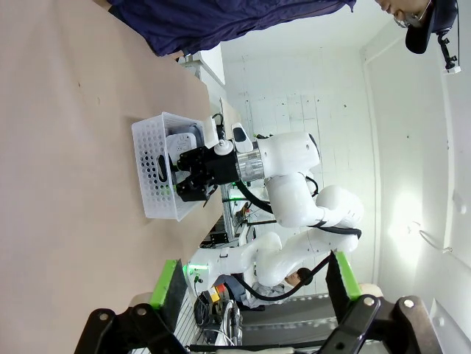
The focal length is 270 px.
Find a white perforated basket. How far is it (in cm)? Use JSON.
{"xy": [163, 203], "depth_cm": 51.2}
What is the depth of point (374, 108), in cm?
343.2
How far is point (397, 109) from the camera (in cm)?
275.3
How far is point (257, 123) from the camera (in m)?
4.100
